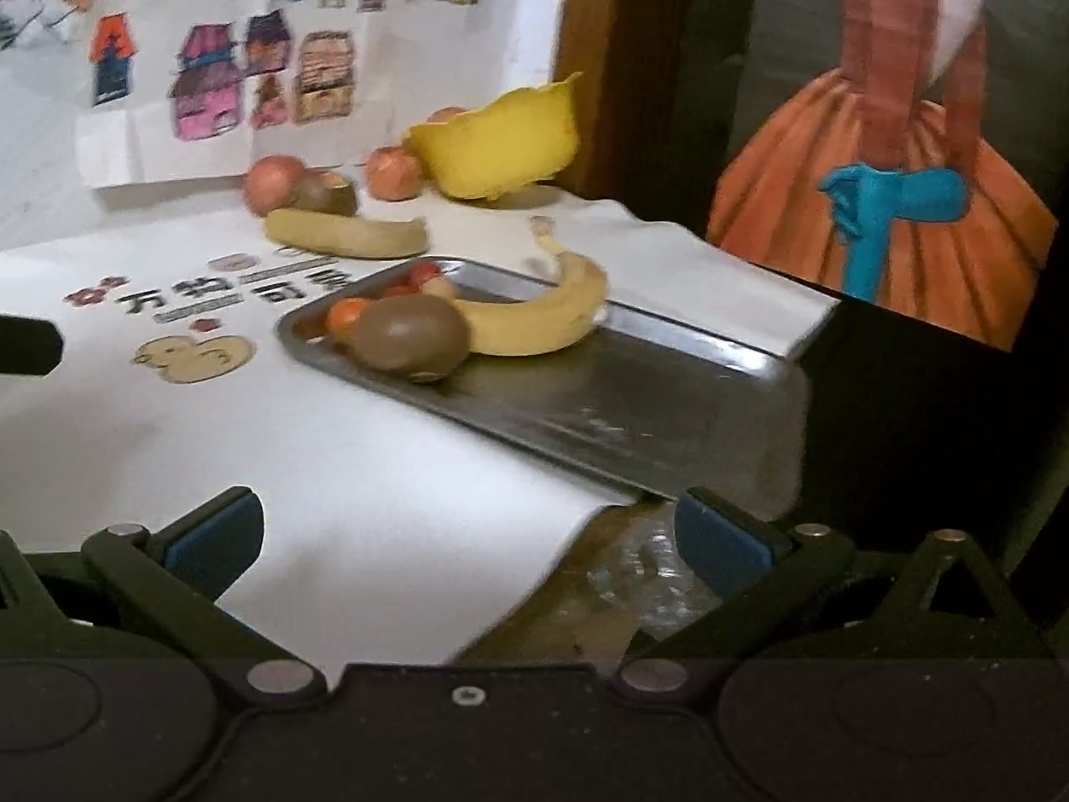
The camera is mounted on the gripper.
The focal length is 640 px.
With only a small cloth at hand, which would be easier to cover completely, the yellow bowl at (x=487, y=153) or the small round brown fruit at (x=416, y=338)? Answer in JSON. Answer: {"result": "the small round brown fruit"}
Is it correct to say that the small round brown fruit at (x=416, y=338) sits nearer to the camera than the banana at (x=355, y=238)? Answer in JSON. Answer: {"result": "yes"}
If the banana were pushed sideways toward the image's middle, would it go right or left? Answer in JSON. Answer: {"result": "right"}
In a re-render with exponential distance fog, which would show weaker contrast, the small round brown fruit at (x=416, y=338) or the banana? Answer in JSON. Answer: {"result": "the banana"}
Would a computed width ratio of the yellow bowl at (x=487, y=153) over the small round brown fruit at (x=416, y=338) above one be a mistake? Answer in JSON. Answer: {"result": "no"}
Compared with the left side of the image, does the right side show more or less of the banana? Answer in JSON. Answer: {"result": "less"}
